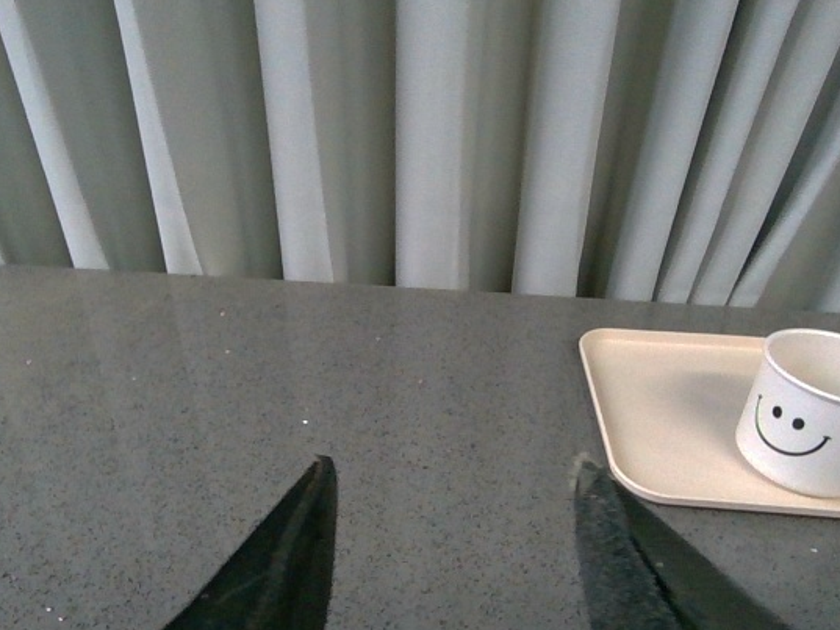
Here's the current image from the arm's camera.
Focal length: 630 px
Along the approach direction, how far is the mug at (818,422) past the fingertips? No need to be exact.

24 centimetres.

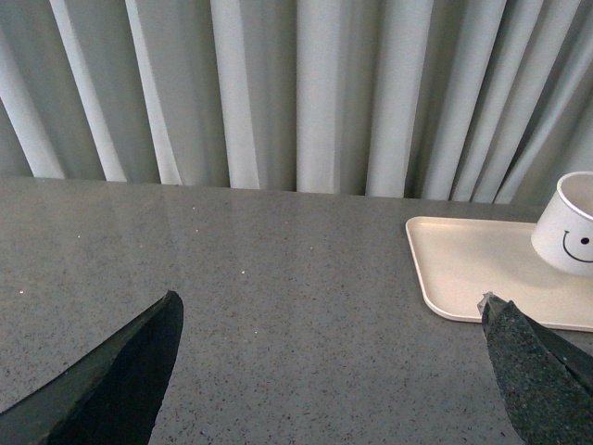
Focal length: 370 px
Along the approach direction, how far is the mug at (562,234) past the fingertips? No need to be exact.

25 centimetres.

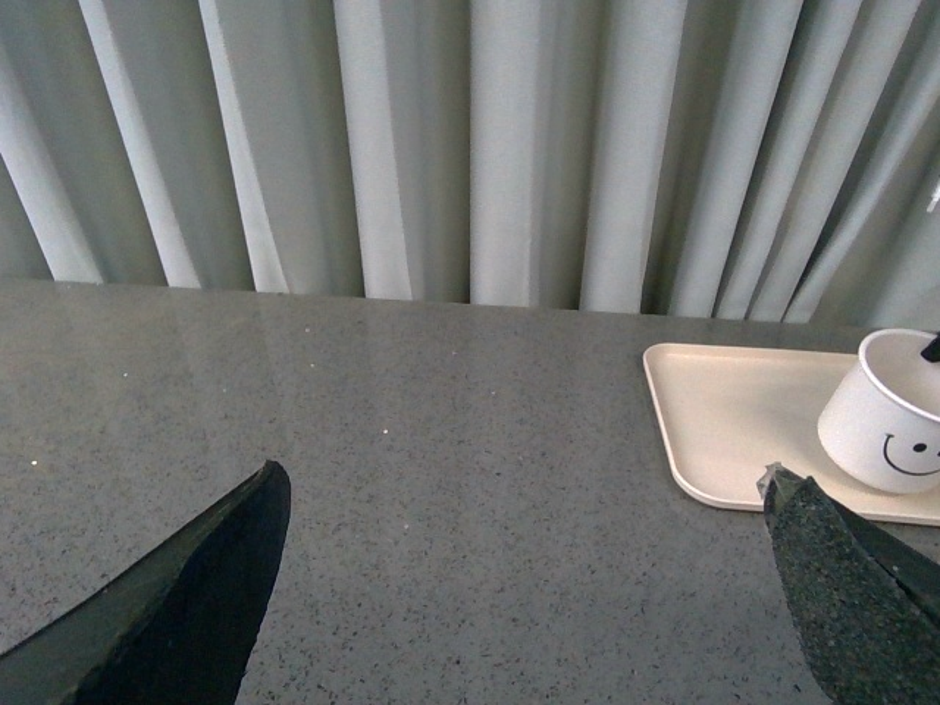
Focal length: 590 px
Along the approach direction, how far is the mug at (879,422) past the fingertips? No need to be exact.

23 centimetres.

